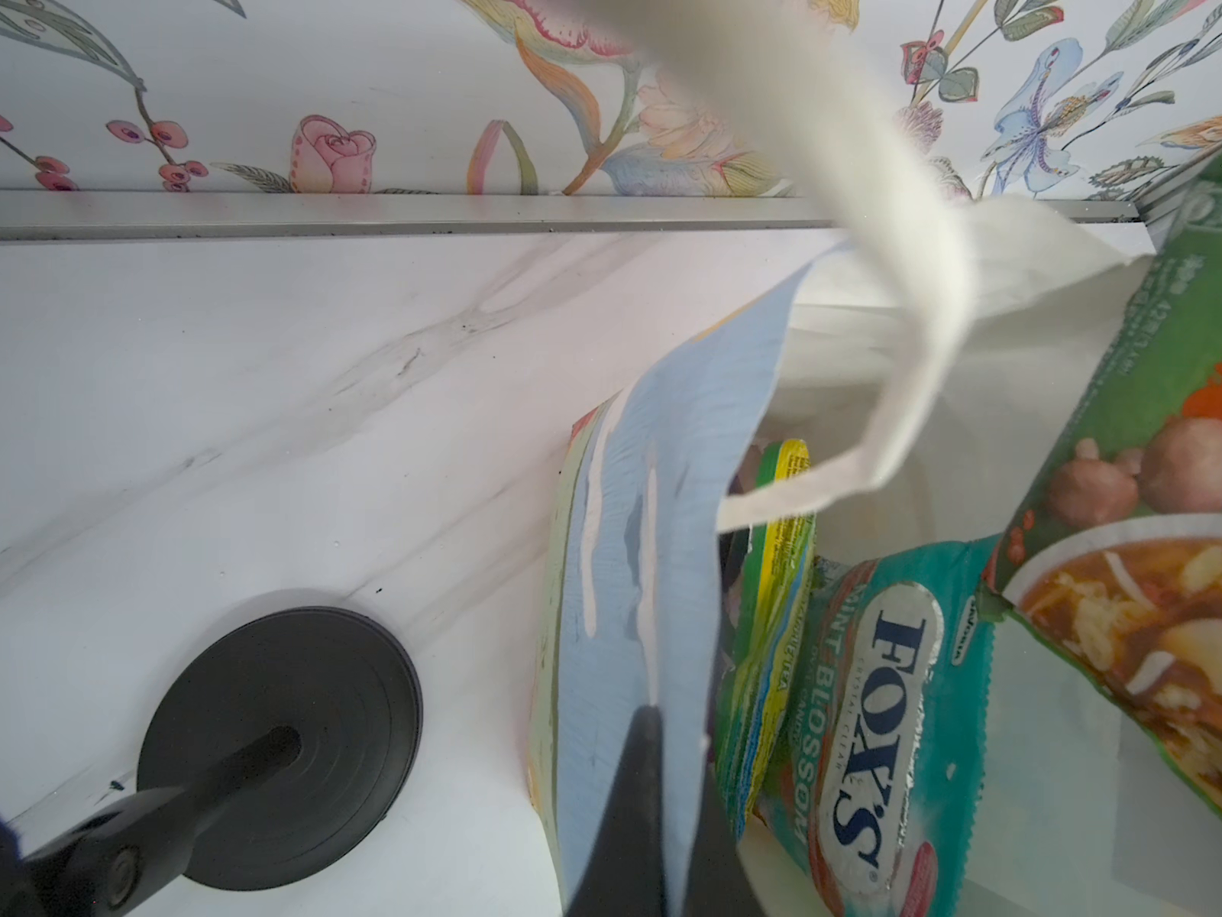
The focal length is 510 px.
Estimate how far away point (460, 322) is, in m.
0.332
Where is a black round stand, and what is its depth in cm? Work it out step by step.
Pixel: (311, 670)
Edge pixels: (225, 637), (345, 853)
Size in the image = sqrt((345 - 225)^2 + (853 - 637)^2) = 247 px
Actual size ≈ 11.3 cm
Depth = focal length * actual size / size in the image = 510 * 11.3 / 247 = 23.3 cm
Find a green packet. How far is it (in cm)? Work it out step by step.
Pixel: (770, 603)
Edge pixels: (729, 670), (792, 679)
Size in the image = sqrt((792 - 729)^2 + (679 - 670)^2) = 64 px
Actual size ≈ 2.4 cm
Depth = focal length * actual size / size in the image = 510 * 2.4 / 64 = 19.1 cm
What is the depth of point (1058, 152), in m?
0.551
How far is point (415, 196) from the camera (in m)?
0.360
